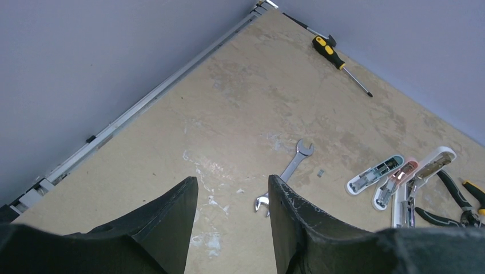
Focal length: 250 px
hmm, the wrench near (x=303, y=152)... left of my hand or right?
right

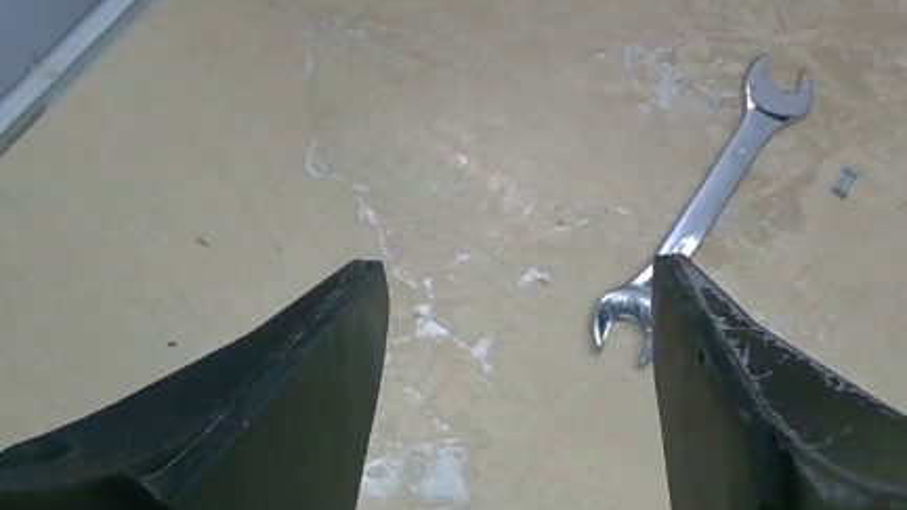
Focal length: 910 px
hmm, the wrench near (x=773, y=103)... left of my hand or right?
right

